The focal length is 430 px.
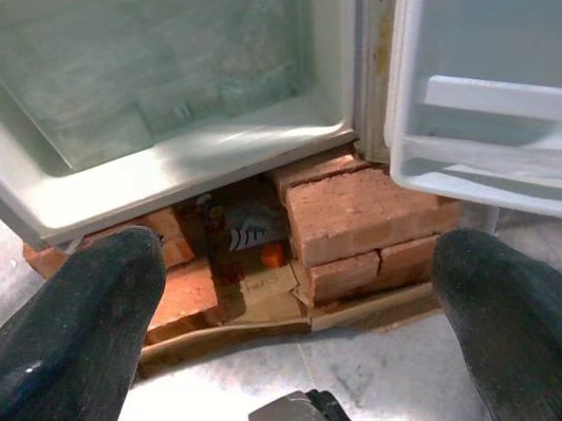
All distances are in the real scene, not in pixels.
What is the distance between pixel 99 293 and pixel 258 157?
19.41 inches

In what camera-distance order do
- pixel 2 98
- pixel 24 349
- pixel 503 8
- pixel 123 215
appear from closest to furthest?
pixel 24 349, pixel 503 8, pixel 2 98, pixel 123 215

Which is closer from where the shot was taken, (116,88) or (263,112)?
(116,88)

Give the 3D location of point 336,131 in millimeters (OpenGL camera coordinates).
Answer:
(71, 102, -563)

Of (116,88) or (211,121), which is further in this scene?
(211,121)

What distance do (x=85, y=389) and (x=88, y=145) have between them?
54.8cm

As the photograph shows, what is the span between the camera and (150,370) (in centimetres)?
63.6

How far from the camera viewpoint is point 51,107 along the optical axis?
0.499 m

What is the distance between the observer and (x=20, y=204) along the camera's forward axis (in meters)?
0.483

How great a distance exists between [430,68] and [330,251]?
268 mm

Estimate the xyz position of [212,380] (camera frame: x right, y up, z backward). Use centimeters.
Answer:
(-10.0, -24.9, -62.1)

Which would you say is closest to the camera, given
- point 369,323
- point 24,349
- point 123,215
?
point 24,349

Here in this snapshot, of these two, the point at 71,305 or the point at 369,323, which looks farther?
the point at 369,323

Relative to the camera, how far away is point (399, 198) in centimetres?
54.5

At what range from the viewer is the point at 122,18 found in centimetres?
45.9

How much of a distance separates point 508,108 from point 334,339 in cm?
41.4

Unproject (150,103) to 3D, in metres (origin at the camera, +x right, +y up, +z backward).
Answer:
(-0.165, 0.135, -0.545)

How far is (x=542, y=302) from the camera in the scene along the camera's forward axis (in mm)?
66

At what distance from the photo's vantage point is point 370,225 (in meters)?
0.532

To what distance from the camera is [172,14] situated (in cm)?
47.4

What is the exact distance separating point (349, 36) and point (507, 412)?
44.5 cm

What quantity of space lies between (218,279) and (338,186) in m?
0.267

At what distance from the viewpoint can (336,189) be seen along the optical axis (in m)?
0.566
